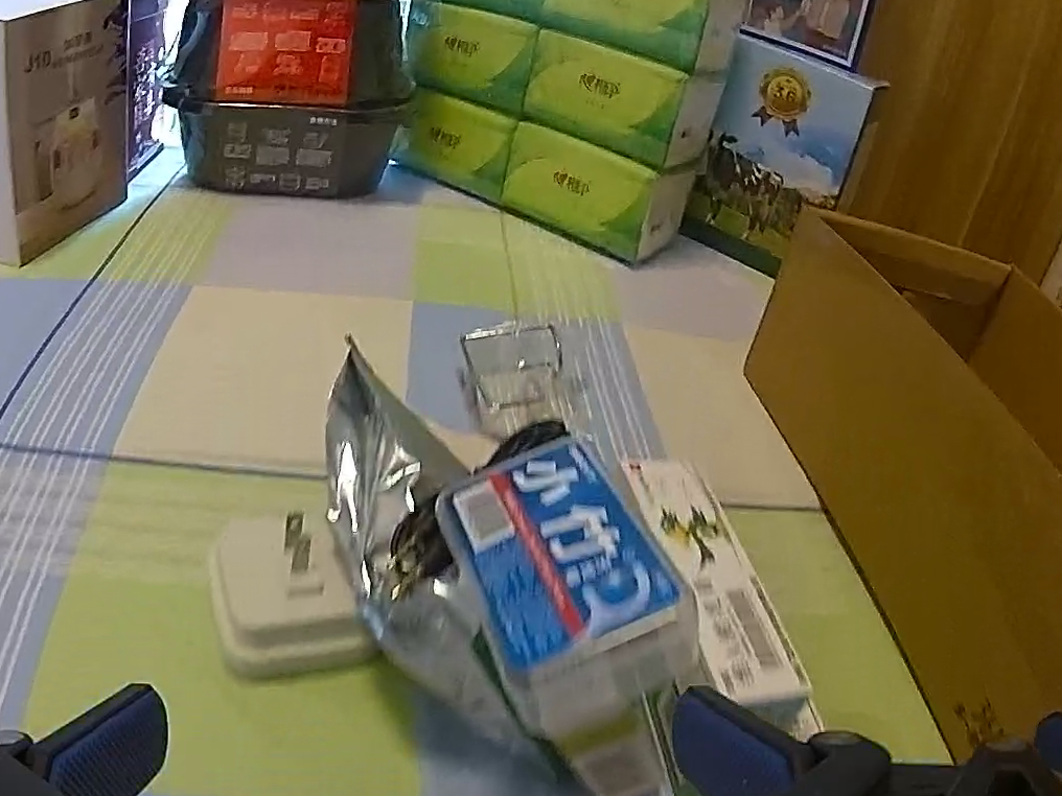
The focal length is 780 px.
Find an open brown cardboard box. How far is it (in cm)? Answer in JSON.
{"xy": [960, 487], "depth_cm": 29.4}
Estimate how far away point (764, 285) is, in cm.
61.6
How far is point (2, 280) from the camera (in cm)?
46.4
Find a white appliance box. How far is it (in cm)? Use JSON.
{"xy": [9, 119], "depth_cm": 40.3}
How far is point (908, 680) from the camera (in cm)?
32.2
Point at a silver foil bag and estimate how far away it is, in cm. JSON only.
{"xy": [379, 475], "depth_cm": 30.3}
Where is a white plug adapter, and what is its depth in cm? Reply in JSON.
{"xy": [281, 591], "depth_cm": 28.1}
